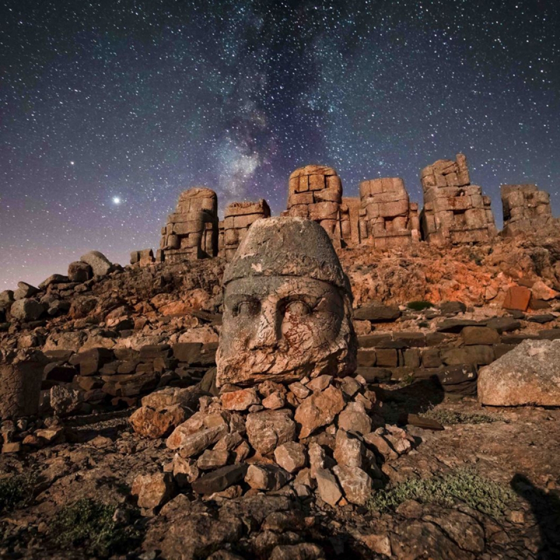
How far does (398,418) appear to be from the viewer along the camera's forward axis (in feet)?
14.3

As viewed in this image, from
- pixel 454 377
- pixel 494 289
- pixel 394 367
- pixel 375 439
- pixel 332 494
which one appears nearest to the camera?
pixel 332 494

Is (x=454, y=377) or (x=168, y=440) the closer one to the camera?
(x=168, y=440)

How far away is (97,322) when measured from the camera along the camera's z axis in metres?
11.3

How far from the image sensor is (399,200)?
1365 centimetres

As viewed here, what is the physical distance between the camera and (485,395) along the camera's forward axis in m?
5.10

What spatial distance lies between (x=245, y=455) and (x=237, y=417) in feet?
1.29

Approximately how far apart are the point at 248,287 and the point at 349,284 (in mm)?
1349

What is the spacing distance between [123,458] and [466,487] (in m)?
2.99

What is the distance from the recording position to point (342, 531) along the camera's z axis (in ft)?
6.67

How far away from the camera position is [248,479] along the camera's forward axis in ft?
8.29

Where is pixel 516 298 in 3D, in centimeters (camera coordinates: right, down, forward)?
(637, 51, 905)

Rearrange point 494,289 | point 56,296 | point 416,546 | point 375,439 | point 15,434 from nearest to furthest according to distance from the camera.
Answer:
point 416,546 < point 375,439 < point 15,434 < point 494,289 < point 56,296

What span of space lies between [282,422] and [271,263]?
155 cm

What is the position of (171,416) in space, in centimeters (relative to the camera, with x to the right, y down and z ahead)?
(-127, 161, 396)

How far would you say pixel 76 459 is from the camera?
3.21m

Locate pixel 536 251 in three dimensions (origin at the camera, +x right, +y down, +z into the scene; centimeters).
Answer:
(798, -88, 1045)

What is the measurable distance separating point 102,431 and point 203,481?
268 cm

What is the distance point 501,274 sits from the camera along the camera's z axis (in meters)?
10.4

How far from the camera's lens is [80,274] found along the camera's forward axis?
13.8 meters

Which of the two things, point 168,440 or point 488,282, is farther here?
point 488,282

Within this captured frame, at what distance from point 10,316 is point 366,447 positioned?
13777 mm

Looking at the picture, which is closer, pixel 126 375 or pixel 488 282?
pixel 126 375
